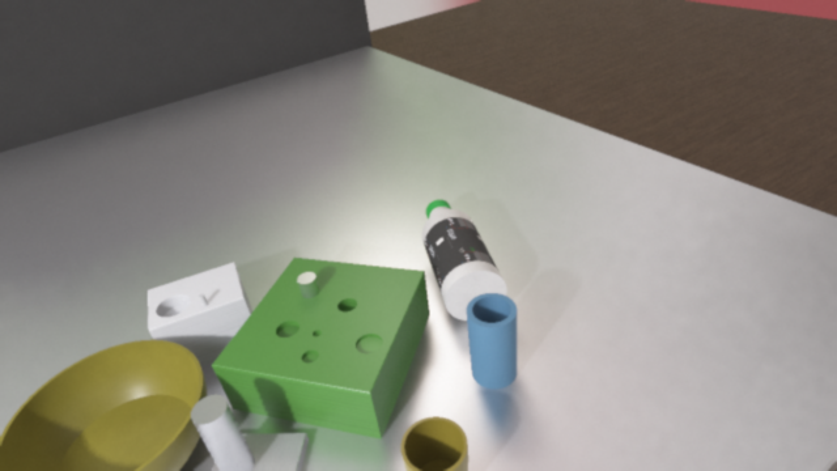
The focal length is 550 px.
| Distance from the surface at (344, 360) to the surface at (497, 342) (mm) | 119 mm |
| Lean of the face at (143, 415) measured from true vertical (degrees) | 90° |
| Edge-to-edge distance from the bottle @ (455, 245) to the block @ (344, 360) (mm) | 12 mm |
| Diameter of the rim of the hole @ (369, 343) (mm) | 22 mm |
